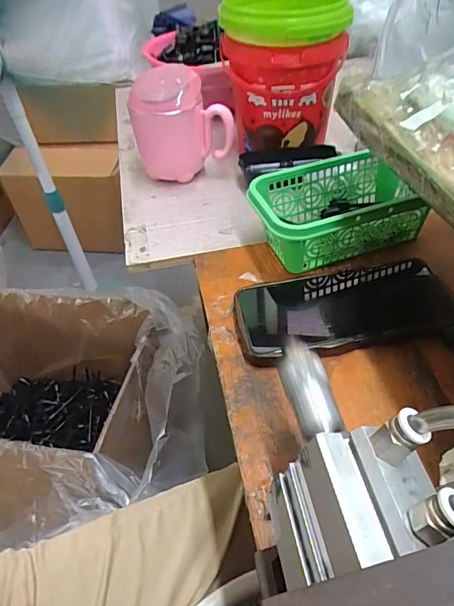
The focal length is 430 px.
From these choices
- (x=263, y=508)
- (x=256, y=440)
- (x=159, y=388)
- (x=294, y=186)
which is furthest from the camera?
(x=159, y=388)

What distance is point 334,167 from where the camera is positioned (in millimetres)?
417

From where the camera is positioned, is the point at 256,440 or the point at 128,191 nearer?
the point at 256,440

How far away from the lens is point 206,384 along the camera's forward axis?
679 mm

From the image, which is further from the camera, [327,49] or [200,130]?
[200,130]

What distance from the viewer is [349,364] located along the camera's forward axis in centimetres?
30.9

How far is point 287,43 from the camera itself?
0.442 metres

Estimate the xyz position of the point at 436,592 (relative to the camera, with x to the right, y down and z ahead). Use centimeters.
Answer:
(6.1, 8.4, 11.6)

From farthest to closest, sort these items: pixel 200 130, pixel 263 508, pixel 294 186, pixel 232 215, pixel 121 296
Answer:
1. pixel 121 296
2. pixel 200 130
3. pixel 232 215
4. pixel 294 186
5. pixel 263 508

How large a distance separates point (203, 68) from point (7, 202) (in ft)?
4.309

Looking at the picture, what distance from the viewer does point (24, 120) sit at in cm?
96.0

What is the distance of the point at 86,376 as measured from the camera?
0.960m

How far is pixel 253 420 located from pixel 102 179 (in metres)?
1.279

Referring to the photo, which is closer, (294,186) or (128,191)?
(294,186)

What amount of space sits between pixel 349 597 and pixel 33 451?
541mm

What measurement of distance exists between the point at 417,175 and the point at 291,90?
27.0 cm

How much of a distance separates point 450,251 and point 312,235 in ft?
0.443

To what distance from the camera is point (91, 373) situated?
0.950 m

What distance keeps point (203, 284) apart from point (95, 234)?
115.7 cm

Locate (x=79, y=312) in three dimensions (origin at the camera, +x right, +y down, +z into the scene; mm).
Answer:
(-270, 19, 809)

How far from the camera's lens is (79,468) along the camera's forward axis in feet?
1.847

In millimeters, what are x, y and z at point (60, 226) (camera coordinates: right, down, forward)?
(-428, -193, 1163)

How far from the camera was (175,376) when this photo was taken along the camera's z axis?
0.613m
